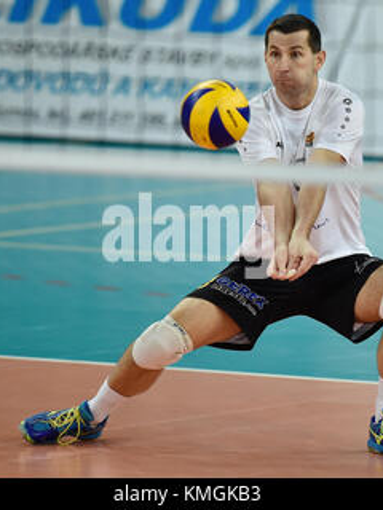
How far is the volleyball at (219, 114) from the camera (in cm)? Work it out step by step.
Endpoints: (215, 79), (215, 150)
Real size ~ 26.7 cm
Size in pixels = 150 - 79 = 71 px
Focal length ~ 2660 px
Depth = focal length * real size / size in pixels = 2660 * 26.7 / 71 = 1000.3 cm
